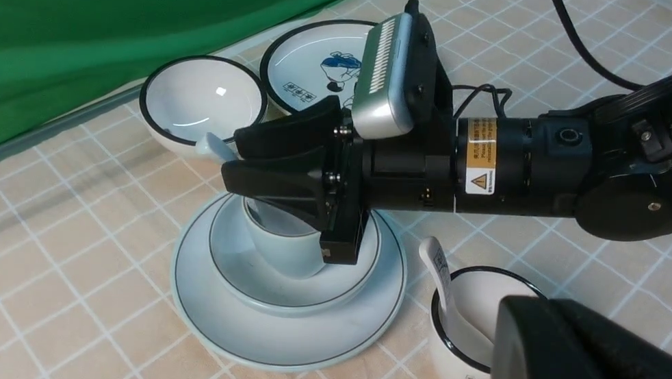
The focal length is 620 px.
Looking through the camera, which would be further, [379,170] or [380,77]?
[379,170]

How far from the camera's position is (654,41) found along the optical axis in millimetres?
753

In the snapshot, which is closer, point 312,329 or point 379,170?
point 379,170

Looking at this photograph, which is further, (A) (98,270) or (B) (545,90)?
(B) (545,90)

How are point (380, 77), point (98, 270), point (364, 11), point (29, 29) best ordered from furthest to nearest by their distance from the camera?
point (364, 11) → point (29, 29) → point (98, 270) → point (380, 77)

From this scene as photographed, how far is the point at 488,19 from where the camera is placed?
767 mm

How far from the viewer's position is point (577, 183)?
1.119 feet

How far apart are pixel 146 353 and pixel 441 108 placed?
267mm

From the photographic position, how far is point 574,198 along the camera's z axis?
0.346 meters

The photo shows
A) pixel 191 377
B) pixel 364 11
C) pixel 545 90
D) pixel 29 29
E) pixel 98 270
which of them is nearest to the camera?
pixel 191 377

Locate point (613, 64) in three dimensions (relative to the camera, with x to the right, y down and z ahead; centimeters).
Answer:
(31.6, -14.2, 71.8)

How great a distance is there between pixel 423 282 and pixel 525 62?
34.0cm

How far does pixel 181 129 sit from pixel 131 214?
0.300ft

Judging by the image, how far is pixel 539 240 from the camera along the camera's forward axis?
1.743 ft

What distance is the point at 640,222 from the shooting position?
0.342 meters

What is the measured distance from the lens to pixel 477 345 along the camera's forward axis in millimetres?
434

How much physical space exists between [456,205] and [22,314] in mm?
324

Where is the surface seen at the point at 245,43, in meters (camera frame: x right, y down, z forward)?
(-0.104, -0.168, 0.704)

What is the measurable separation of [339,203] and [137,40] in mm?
382

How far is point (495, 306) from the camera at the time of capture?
1.393ft

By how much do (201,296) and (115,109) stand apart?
253 millimetres

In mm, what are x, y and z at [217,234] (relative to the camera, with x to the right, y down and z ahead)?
(-88, 34, 457)

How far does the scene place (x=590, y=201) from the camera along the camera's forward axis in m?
0.339
